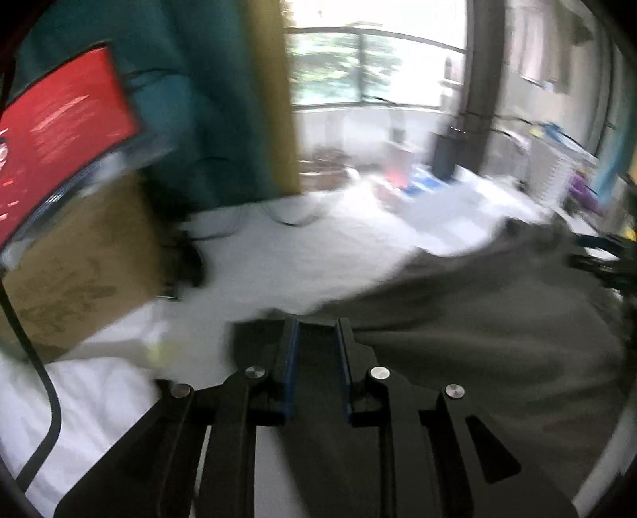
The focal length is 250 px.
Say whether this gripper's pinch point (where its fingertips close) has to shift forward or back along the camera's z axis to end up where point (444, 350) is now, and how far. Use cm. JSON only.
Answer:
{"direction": "forward", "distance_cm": 3.4}

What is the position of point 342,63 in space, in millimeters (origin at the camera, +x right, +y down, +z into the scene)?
(190, -1442, 1321)

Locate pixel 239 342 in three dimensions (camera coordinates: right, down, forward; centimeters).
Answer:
(-6.3, 6.5, 18.8)

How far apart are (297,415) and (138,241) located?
19.6cm

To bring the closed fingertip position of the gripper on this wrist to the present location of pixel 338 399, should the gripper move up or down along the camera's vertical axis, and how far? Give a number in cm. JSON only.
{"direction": "down", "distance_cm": 5.8}

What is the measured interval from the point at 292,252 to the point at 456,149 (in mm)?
272

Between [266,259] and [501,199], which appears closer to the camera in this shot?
[266,259]

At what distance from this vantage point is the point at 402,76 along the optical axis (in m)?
1.443

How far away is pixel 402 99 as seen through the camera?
161.2 centimetres

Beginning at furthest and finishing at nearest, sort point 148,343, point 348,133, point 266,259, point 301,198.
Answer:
point 348,133 → point 301,198 → point 266,259 → point 148,343

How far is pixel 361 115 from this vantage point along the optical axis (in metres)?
1.390

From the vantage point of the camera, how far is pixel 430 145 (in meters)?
0.303

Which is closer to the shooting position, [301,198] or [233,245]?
[233,245]

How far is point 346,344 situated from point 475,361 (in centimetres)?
13.6

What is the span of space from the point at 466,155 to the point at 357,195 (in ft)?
0.908

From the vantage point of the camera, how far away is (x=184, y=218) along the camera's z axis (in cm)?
27.9

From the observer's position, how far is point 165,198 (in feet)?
0.928

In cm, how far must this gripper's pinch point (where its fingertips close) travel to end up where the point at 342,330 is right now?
2.8

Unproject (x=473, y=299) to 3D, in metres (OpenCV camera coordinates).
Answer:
(0.154, 0.035, 0.203)

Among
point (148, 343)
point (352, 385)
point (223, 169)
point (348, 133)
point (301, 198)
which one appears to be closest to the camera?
point (352, 385)

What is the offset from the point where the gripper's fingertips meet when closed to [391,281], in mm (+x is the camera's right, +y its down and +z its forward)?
(68, -19, 86)

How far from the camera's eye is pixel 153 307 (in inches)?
8.46

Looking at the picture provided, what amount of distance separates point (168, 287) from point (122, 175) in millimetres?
124

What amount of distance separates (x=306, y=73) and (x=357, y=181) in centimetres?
157.8

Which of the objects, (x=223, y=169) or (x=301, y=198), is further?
(x=301, y=198)

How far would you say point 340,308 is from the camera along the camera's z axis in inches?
8.06

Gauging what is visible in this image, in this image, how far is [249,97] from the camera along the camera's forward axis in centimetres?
20.5
